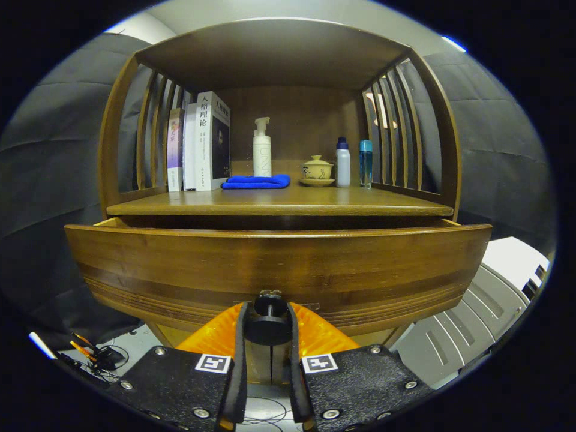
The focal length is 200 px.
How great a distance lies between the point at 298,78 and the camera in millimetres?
428

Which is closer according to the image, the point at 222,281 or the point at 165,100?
the point at 222,281

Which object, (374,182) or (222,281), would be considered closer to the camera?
(222,281)

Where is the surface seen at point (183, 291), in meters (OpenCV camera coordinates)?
(-0.091, 0.077, 0.145)

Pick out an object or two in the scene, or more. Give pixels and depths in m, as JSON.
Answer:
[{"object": "folded blue cloth", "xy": [257, 182], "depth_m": 0.406}, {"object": "blue bottle", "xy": [366, 162], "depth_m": 0.460}, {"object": "countertop", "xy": [276, 207], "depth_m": 0.221}, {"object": "saucer", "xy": [317, 183], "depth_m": 0.442}, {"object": "white pump bottle", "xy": [262, 148], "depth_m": 0.429}]

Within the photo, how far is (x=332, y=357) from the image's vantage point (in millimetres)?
61

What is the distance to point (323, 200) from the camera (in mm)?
256

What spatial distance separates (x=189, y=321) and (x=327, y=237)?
15.9 cm

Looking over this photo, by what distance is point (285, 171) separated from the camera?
1.804 ft

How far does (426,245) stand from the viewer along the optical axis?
141 millimetres

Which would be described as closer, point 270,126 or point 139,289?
point 139,289

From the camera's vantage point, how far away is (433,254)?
144mm

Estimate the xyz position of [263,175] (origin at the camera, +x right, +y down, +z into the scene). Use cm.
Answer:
(-5.5, -10.8, 44.5)

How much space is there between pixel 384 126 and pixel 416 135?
16.5 cm

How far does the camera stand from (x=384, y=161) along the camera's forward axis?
1.447 feet

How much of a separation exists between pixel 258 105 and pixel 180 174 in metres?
0.327

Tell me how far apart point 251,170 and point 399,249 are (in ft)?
1.581

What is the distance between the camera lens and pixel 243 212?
8.61 inches
